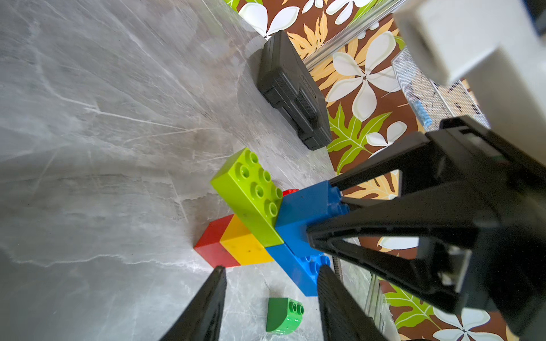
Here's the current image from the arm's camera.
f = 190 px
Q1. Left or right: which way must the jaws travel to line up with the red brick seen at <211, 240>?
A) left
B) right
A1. A

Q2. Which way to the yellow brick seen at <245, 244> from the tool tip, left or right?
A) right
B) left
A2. B

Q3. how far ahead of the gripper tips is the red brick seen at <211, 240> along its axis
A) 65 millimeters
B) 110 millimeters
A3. A

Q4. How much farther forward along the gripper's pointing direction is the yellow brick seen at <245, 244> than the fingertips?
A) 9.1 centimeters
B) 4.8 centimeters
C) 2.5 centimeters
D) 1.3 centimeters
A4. B

